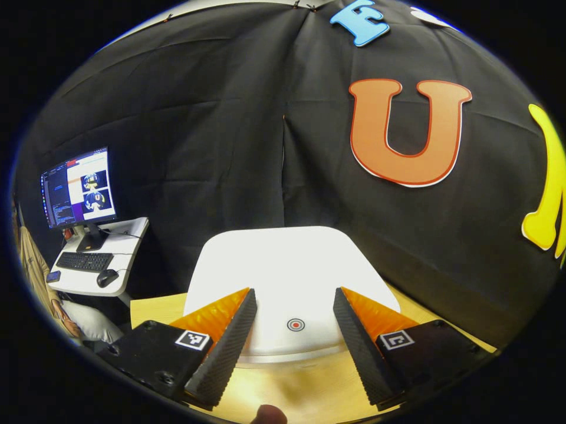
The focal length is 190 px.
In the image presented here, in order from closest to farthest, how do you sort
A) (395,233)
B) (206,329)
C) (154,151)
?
1. (206,329)
2. (395,233)
3. (154,151)

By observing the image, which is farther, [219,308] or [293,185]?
[293,185]

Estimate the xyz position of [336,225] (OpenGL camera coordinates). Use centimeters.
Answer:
(16.6, -4.8, -56.3)

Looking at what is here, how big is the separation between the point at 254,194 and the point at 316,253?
527 mm

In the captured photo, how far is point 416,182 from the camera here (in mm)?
305

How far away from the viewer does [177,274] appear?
0.821 metres

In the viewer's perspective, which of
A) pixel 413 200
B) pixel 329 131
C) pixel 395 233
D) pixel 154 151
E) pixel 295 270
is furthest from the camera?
pixel 154 151

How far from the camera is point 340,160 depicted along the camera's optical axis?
1.552 feet

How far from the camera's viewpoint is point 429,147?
263 mm

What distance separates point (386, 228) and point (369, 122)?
29.2cm

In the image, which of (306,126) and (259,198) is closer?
(306,126)

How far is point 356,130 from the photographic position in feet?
1.330

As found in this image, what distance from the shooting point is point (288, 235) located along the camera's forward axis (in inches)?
9.97

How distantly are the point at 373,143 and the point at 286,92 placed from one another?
402mm

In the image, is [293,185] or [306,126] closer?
[306,126]

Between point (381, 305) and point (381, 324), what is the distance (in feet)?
0.093

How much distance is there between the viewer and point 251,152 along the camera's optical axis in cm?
63.5

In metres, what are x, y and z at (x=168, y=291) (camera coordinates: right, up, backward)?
(-0.675, -0.505, -0.851)

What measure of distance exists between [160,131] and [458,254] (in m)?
0.954

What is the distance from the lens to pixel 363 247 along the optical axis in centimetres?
48.0

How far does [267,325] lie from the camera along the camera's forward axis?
0.420ft

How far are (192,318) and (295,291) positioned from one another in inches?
3.95

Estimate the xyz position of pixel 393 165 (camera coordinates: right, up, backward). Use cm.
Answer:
(23.6, 11.6, -34.5)
